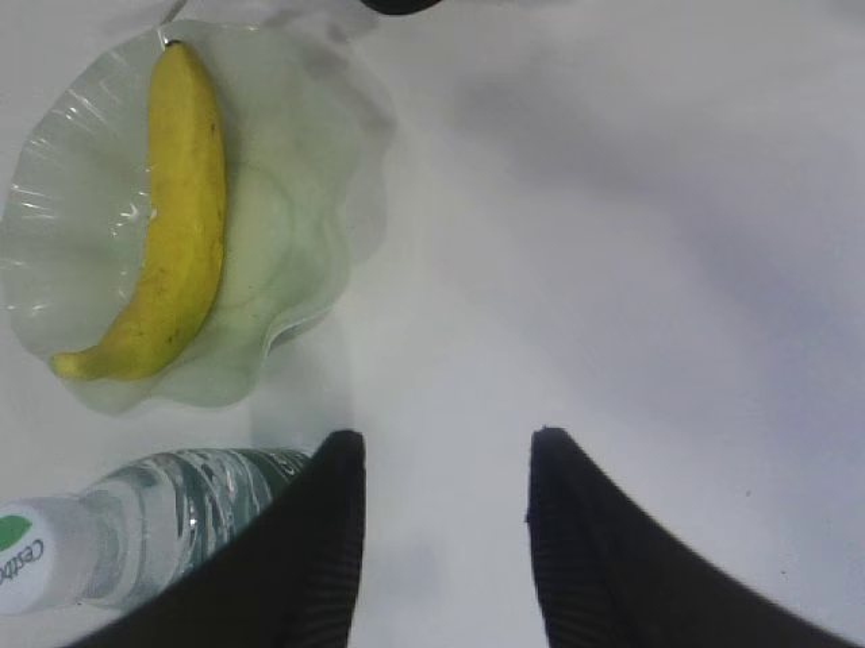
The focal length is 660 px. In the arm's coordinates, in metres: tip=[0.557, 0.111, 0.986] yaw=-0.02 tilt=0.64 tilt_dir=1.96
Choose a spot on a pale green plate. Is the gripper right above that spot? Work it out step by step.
Pale green plate: pixel (76, 212)
Going straight down, the gripper lands at: (563, 458)
Gap right in the image ≈ -0.276 m
Gap up in the image ≈ 0.139 m
Image right, in the arm's axes = (cos(yaw), sin(yaw)) = (cos(-0.02), sin(-0.02)) = (1.000, -0.020)
Image up, in the arm's axes = (-sin(yaw), cos(yaw)) = (0.020, 1.000)
Move = gap right × image right + gap up × image up = -0.276 × (1.000, -0.020) + 0.139 × (0.020, 1.000) = (-0.273, 0.145) m
New position = tip + move = (0.557, 0.111) + (-0.273, 0.145) = (0.284, 0.256) m
Length of the move = √((-0.273)² + 0.145²) = 0.309 m
Lined up (within 0.02 m)? 0.309 ≥ 0.02, so no
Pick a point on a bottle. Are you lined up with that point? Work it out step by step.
Bottle: pixel (110, 546)
Going straight down, the gripper lands at: (563, 458)
Gap right in the image ≈ -0.123 m
Gap up in the image ≈ -0.024 m
Image right, in the arm's axes = (cos(yaw), sin(yaw)) = (cos(-0.02), sin(-0.02)) = (1.000, -0.020)
Image up, in the arm's axes = (-sin(yaw), cos(yaw)) = (0.020, 1.000)
Move = gap right × image right + gap up × image up = -0.123 × (1.000, -0.020) + (-0.024) × (0.020, 1.000) = (-0.123, -0.022) m
New position = tip + move = (0.557, 0.111) + (-0.123, -0.022) = (0.434, 0.089) m
Length of the move = √((-0.123)² + (-0.022)²) = 0.125 m
Lined up (within 0.02 m)? 0.125 ≥ 0.02, so no
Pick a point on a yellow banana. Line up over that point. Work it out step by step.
Yellow banana: pixel (166, 311)
Going straight down, the gripper lands at: (563, 458)
Gap right in the image ≈ -0.198 m
Gap up in the image ≈ 0.073 m
Image right, in the arm's axes = (cos(yaw), sin(yaw)) = (cos(-0.02), sin(-0.02)) = (1.000, -0.020)
Image up, in the arm's axes = (-sin(yaw), cos(yaw)) = (0.020, 1.000)
Move = gap right × image right + gap up × image up = -0.198 × (1.000, -0.020) + 0.073 × (0.020, 1.000) = (-0.197, 0.077) m
New position = tip + move = (0.557, 0.111) + (-0.197, 0.077) = (0.360, 0.188) m
Length of the move = √((-0.197)² + 0.077²) = 0.212 m
Lined up before moving (within 0.02 m)? 0.212 ≥ 0.02, so no
